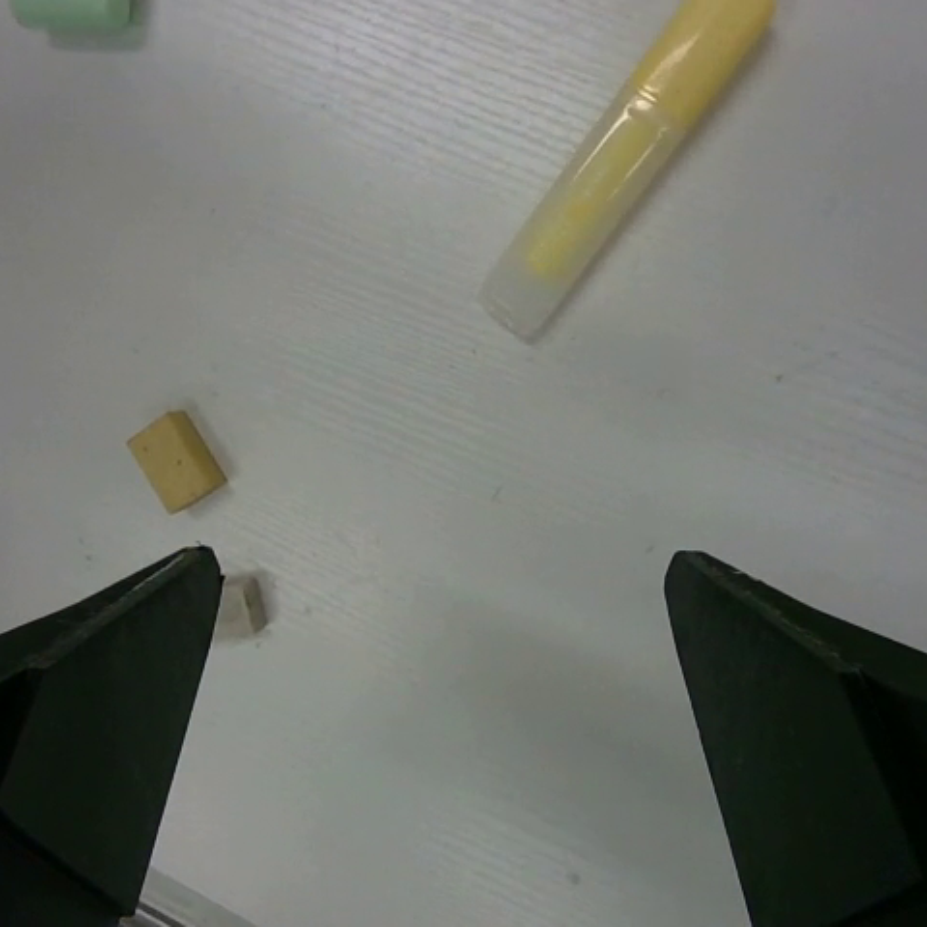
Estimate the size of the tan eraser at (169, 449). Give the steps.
Real size ≈ 3.2 cm
Endpoints: (153, 422), (199, 498)
Apparent size = √((199 - 153)² + (498 - 422)²) = 89 px
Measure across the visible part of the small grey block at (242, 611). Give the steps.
Real size ≈ 2.4 cm
Endpoints: (242, 572), (242, 638)
Apparent size = 638 - 572 = 66 px
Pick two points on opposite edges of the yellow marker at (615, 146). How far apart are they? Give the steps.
Real size ≈ 2.5 cm
Endpoints: (592, 130), (659, 178)
Apparent size = √((659 - 592)² + (178 - 130)²) = 82 px
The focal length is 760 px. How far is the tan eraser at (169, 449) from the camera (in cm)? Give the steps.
Distance = focal length × real size / apparent size = 760 × 3.2 / 89 = 27.3 cm
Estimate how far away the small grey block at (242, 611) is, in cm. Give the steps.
Distance = focal length × real size / apparent size = 760 × 2.4 / 66 = 27.6 cm
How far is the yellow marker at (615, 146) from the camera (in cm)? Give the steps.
Distance = focal length × real size / apparent size = 760 × 2.5 / 82 = 23.2 cm
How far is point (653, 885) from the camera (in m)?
0.274
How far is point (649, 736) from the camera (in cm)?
26.5
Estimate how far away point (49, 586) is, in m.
0.311
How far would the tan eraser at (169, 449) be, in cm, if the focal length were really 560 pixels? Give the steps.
Distance = focal length × real size / apparent size = 560 × 3.2 / 89 = 20.1 cm
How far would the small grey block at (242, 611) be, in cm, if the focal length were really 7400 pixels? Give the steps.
Distance = focal length × real size / apparent size = 7400 × 2.4 / 66 = 269.1 cm
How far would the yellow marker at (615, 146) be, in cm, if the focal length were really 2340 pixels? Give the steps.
Distance = focal length × real size / apparent size = 2340 × 2.5 / 82 = 71.3 cm
